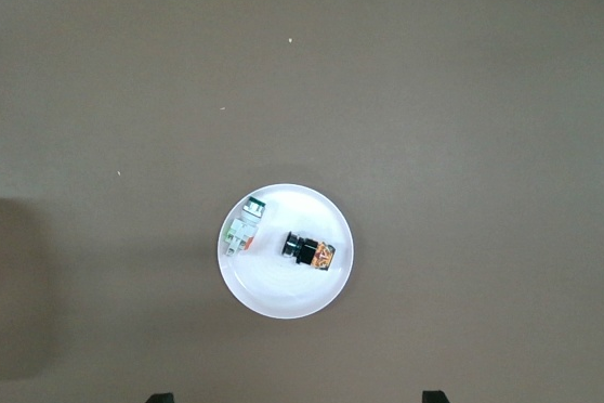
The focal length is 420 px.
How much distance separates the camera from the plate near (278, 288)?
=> Depth: 23.3 inches.
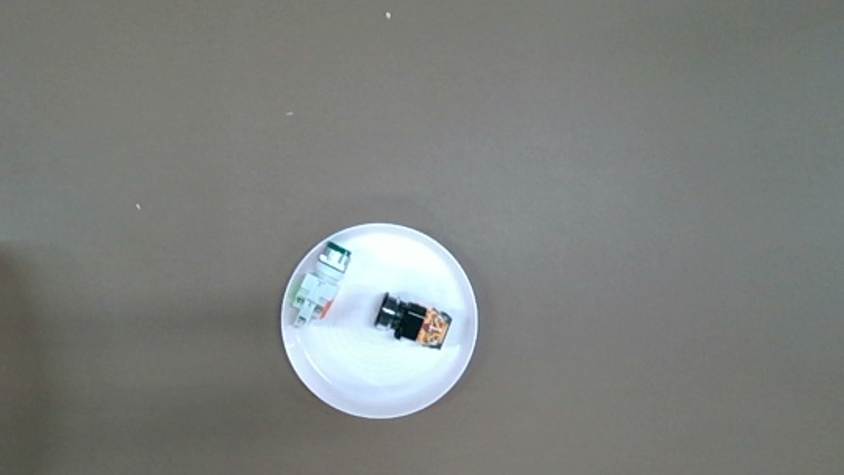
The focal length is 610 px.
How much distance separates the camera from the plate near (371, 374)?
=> Depth: 23.3 inches.
